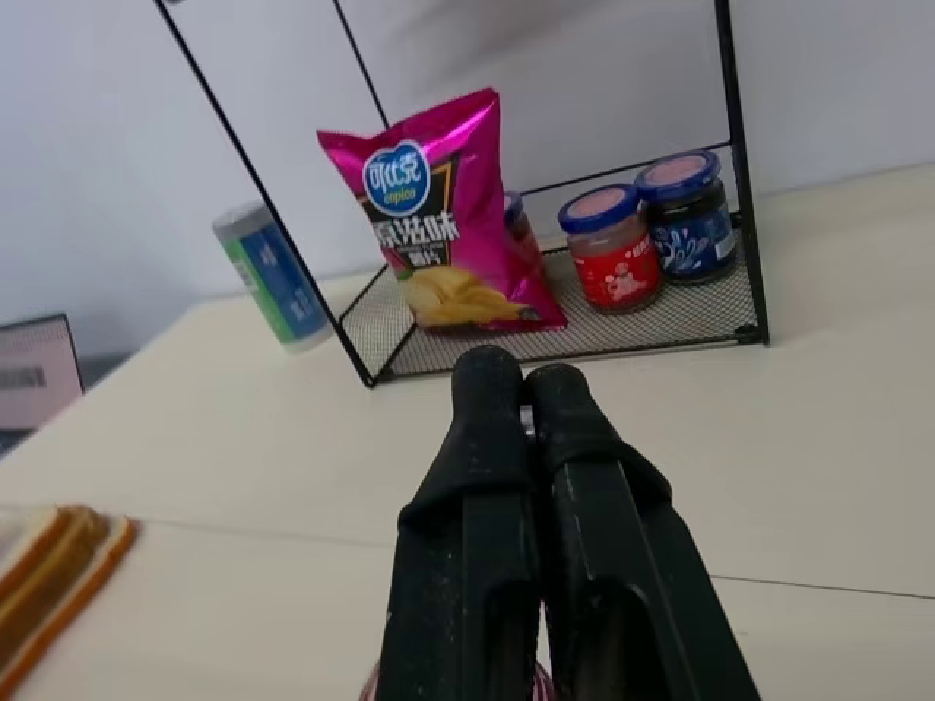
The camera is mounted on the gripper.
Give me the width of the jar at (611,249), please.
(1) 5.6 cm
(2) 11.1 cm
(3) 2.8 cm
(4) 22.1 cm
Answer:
(1) 5.6 cm
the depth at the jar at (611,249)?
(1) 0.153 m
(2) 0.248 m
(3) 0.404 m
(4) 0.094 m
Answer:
(3) 0.404 m
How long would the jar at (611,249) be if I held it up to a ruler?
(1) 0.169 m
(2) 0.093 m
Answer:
(2) 0.093 m
